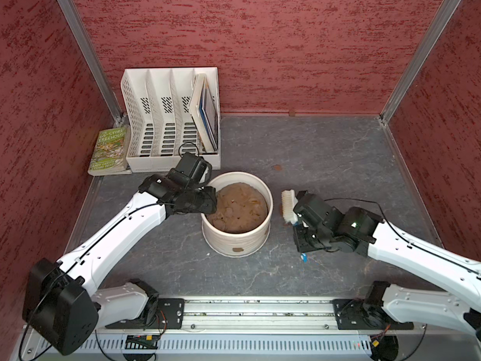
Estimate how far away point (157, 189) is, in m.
0.554
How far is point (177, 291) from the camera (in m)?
0.795
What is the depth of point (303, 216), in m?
0.611
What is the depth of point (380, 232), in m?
0.518
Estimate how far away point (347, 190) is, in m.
1.007
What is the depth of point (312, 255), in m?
0.863
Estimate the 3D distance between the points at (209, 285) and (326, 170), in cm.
57.4
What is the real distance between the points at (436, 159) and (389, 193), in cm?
19.0
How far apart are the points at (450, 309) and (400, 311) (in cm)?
13.9
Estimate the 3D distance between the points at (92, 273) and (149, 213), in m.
0.127
